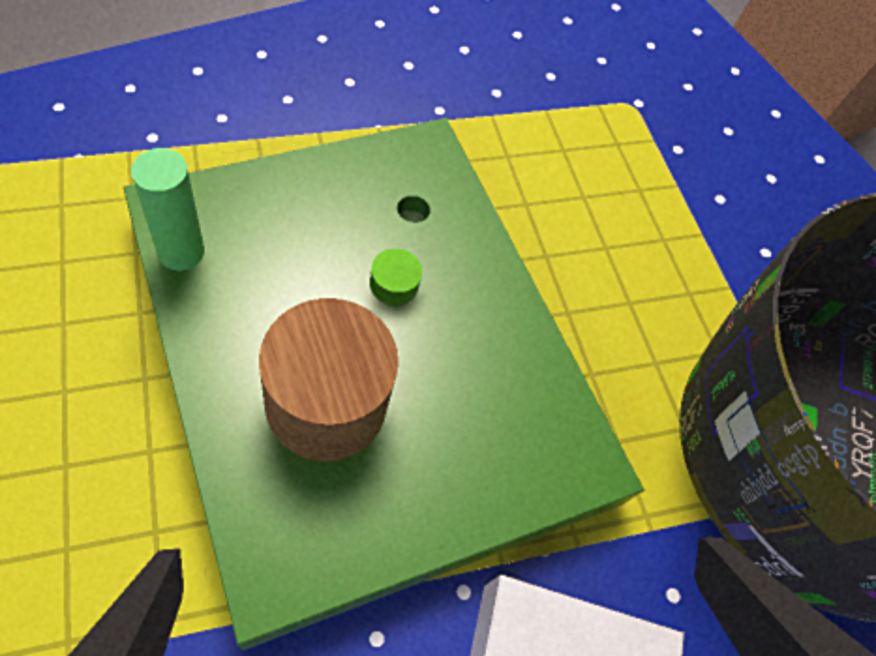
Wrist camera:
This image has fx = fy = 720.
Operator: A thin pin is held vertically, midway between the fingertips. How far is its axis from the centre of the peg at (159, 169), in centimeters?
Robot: 16.7 cm
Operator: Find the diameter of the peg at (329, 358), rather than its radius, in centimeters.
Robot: 4.6 cm
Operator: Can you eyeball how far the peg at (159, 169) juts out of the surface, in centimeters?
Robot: 5.2 cm
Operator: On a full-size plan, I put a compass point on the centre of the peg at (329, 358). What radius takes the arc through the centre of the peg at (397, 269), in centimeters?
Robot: 5.9 cm
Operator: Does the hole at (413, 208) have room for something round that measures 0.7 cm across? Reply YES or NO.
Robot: YES
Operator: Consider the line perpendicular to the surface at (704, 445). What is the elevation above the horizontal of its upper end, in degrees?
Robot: 8 degrees
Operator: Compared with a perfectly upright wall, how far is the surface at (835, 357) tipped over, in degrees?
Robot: 90 degrees
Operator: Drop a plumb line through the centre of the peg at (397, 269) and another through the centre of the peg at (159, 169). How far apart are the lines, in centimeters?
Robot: 8.9 cm
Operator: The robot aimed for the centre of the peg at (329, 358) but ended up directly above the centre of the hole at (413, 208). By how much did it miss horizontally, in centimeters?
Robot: 9.9 cm
